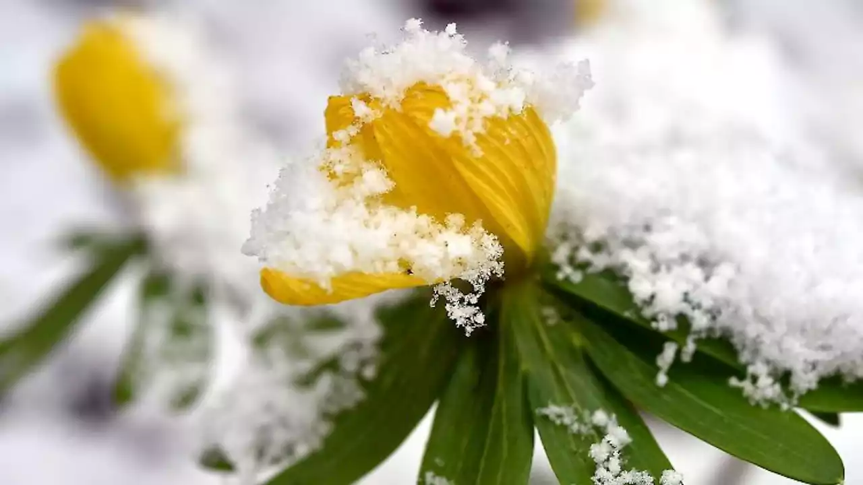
gripper opening for the green leaf seen at [572, 393]: 0.005 metres
approx. length of the yellow flower seen at [439, 180]: 0.021 metres
point-to-point distance the green leaf seen at [572, 393]–the yellow flower seen at [439, 180]: 0.019 metres
